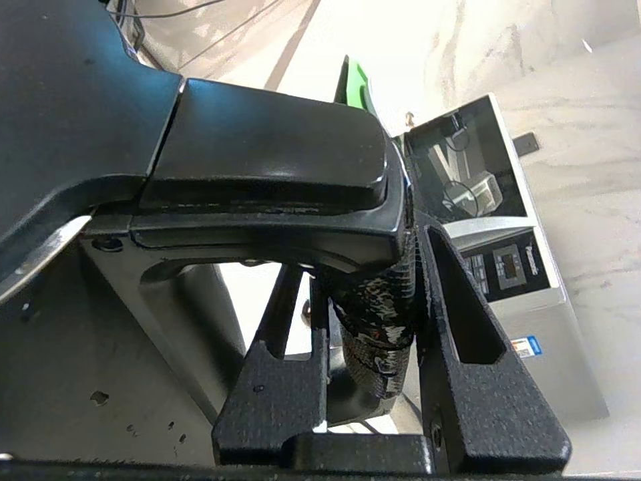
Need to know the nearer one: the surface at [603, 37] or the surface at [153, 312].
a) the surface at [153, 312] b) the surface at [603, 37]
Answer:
a)
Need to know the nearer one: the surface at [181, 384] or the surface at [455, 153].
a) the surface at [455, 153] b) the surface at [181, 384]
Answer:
b)
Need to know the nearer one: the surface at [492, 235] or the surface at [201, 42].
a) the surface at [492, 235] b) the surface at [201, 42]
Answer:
a)
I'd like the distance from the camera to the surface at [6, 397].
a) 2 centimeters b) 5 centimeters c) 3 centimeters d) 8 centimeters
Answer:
d)
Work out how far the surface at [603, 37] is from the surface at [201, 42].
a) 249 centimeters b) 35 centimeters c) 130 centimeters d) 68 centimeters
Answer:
c)
